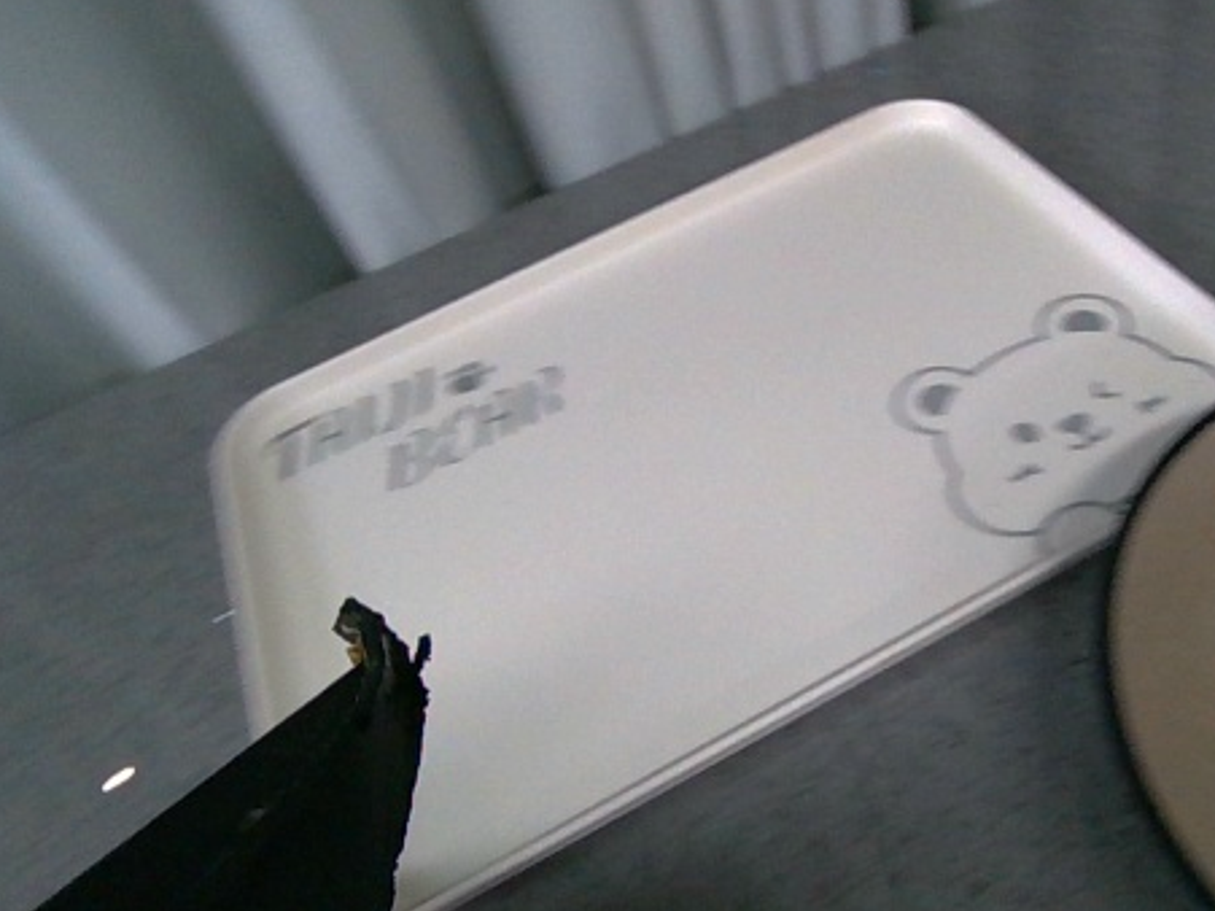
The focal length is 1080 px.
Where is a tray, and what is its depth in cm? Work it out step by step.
Pixel: (701, 467)
Endpoints: (249, 709), (1120, 229)
Size in the image = sqrt((1120 - 249)^2 + (709 - 229)^2) = 995 px
True size: about 39.2 cm
Distance from the camera = focal length * true size / size in the image = 1080 * 39.2 / 995 = 42.5 cm
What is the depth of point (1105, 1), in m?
0.60
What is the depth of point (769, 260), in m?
0.51
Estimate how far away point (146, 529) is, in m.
0.47
